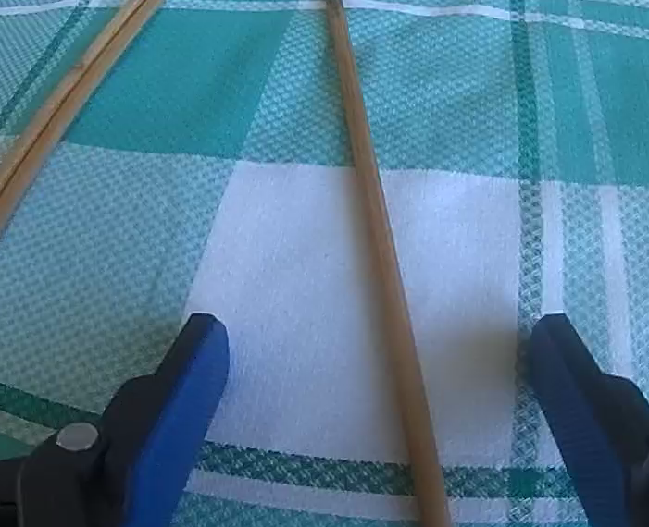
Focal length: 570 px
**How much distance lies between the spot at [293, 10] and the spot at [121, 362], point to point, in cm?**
13 cm

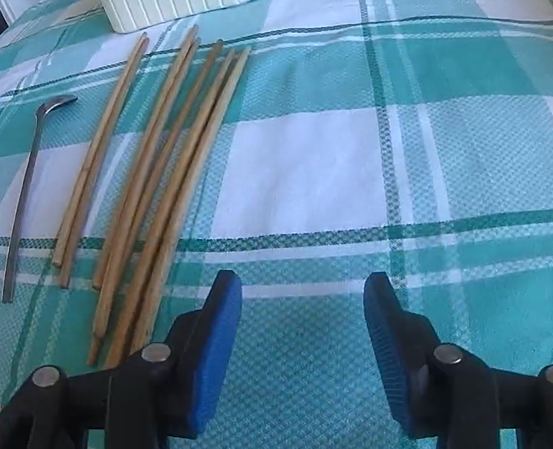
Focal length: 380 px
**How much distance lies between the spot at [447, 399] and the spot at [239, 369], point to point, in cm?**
8 cm

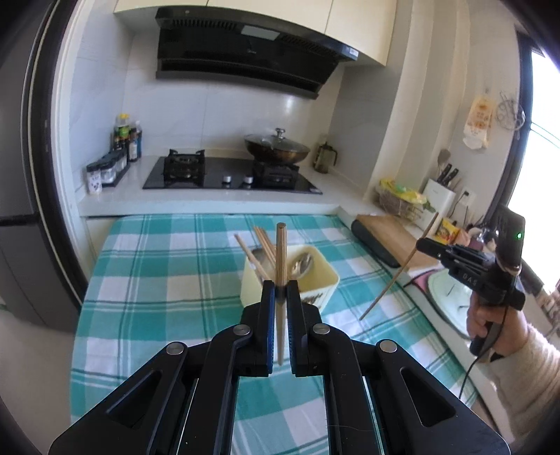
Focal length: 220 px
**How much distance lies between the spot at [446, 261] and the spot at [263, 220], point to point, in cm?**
61 cm

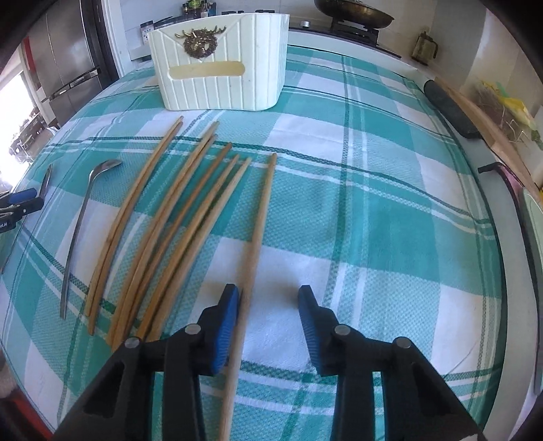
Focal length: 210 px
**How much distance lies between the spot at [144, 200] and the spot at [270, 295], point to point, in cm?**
13 cm

